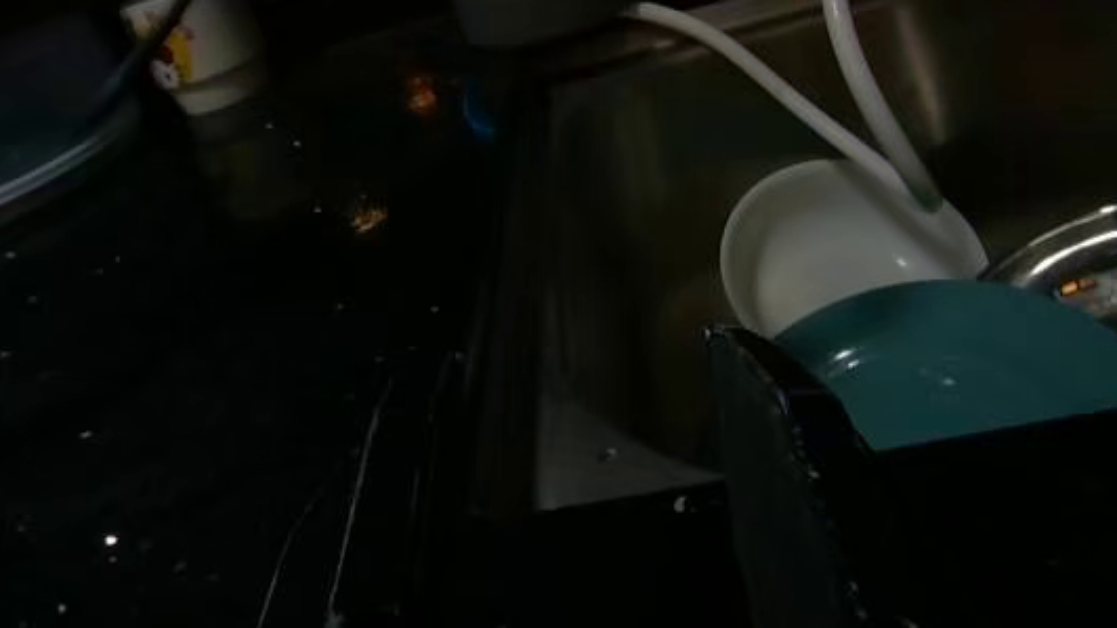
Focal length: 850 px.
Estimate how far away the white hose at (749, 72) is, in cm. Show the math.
Physical size ≈ 15.7 cm
Opposite edges: (642, 2), (887, 161)
Apparent size = sqrt((887 - 642)^2 + (161 - 2)^2) = 292 px
Depth = focal length * physical size / apparent size = 850 * 15.7 / 292 = 45.7 cm
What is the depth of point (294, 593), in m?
0.068
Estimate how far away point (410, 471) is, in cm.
8.0
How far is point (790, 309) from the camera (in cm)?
42.6
